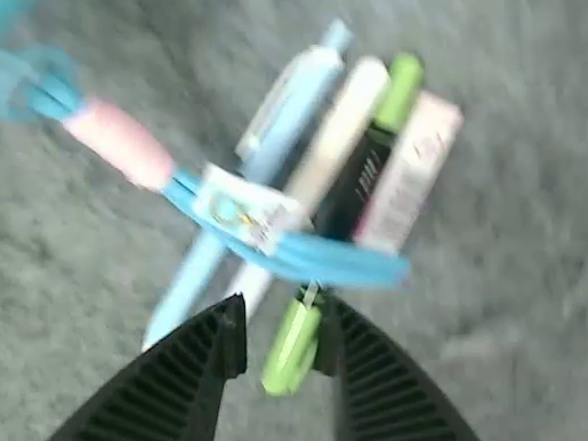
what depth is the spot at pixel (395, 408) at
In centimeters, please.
9.1 centimeters
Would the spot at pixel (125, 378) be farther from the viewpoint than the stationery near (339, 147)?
no
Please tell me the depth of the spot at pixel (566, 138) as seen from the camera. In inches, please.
7.9 inches
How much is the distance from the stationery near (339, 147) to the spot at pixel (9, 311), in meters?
0.143 meters
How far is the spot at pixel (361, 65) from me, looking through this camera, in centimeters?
18.6 centimeters
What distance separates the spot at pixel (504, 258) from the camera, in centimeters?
21.0 centimeters
